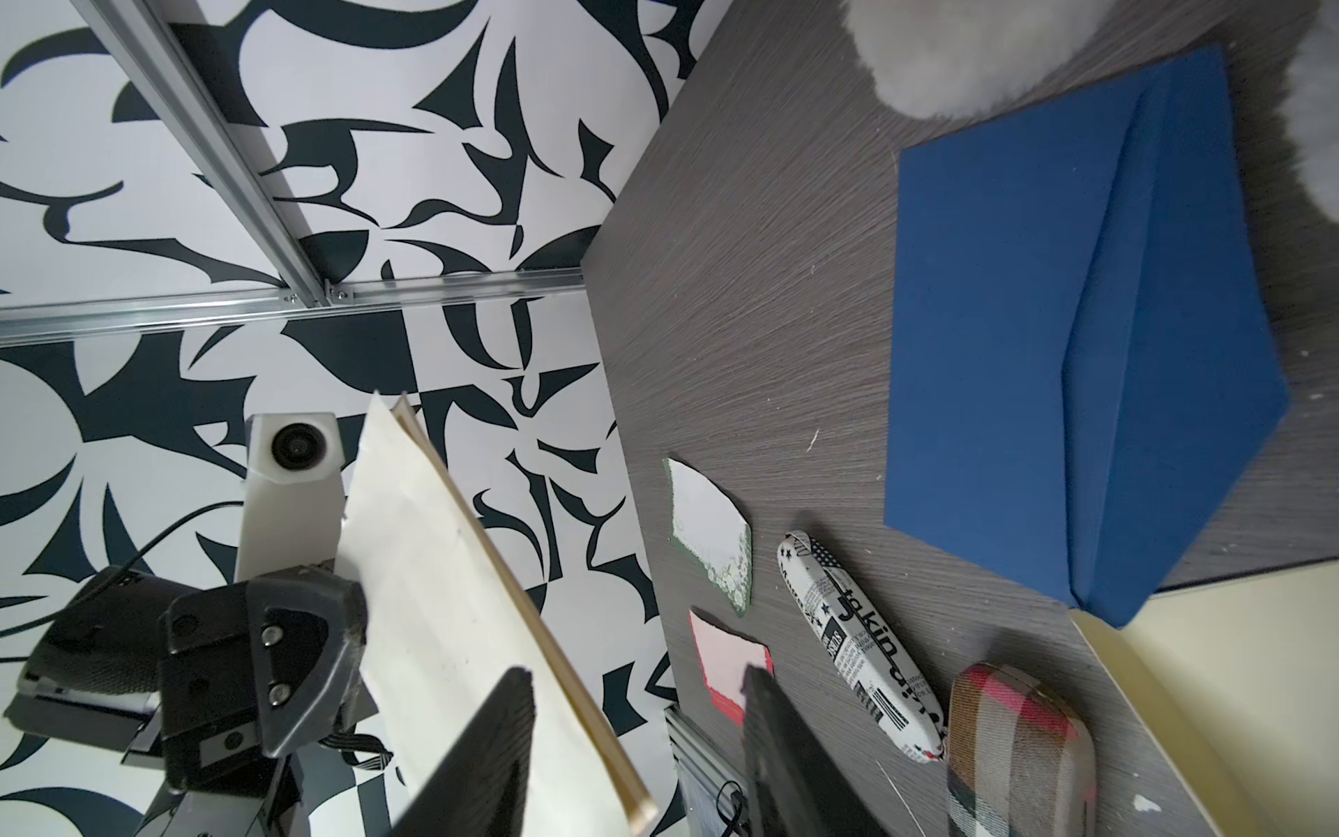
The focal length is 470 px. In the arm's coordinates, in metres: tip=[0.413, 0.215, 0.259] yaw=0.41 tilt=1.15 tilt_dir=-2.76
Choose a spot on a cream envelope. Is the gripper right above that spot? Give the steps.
Cream envelope: at (434, 579)
Where the gripper would land: (1203, 458)
Offset right in the image ≈ -0.063 m
Offset up in the image ≈ -0.012 m
Image right, in the arm's axes = (cos(yaw), sin(yaw)) = (cos(0.41), sin(0.41)) = (0.917, 0.399)
Image up, in the arm's axes = (-sin(yaw), cos(yaw)) = (-0.399, 0.917)
Move = offset right × image right + offset up × image up = -0.063 × (0.917, 0.399) + (-0.012) × (-0.399, 0.917) = (-0.053, -0.036) m
Goal = tip + move = (0.413, 0.215) + (-0.053, -0.036) = (0.360, 0.179) m
Distance to move = √((-0.053)² + (-0.036)²) = 0.064 m
Lined up (within 0.02 m)? 0.064 ≥ 0.02, so no
